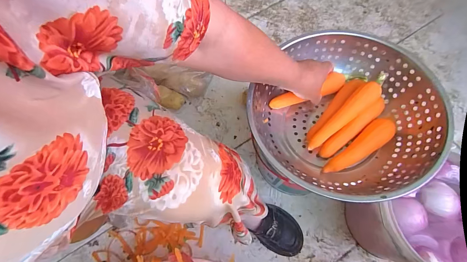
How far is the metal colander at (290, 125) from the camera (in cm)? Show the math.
Opposite edges: (247, 116), (453, 116)
True size ~ 39.3 cm
Size in pixels = 453 - 247 = 206 px
Focal length ~ 250 px
Distance = focal length * true size / size in pixels = 250 * 39.3 / 206 = 47.7 cm
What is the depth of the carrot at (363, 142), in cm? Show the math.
Opposite edges: (329, 172), (389, 118)
True size ~ 15.2 cm
Size in pixels = sqrt((389 - 329)**2 + (172 - 118)**2) = 81 px
Distance = focal length * true size / size in pixels = 250 * 15.2 / 81 = 46.9 cm
